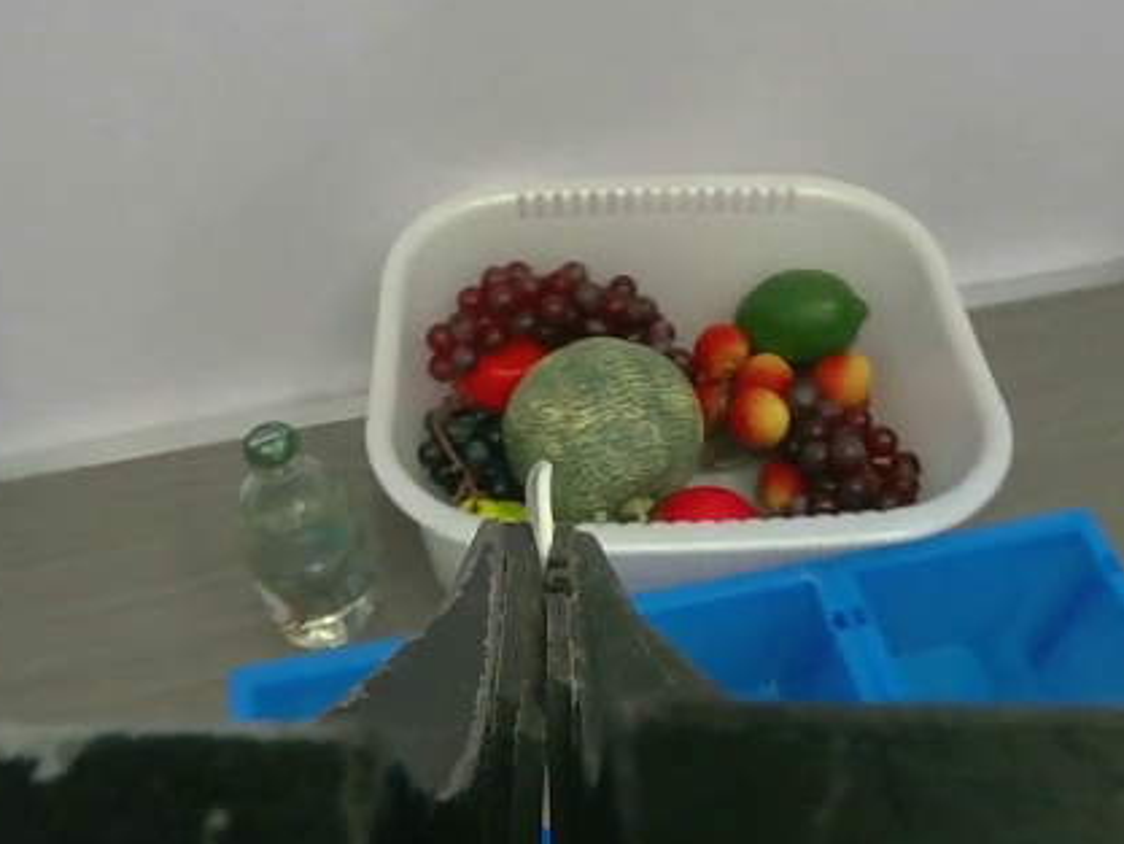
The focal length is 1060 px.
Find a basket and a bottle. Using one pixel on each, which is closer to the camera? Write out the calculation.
Basket: at (699, 238), depth: about 71.1 cm
Bottle: at (303, 540), depth: about 55.5 cm
Compare the depths: 55.5 < 71.1
Closer to the camera: bottle
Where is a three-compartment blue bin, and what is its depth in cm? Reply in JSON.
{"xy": [1022, 610], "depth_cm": 60.8}
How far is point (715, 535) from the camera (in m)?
0.514
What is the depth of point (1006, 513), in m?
0.705
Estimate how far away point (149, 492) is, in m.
0.719
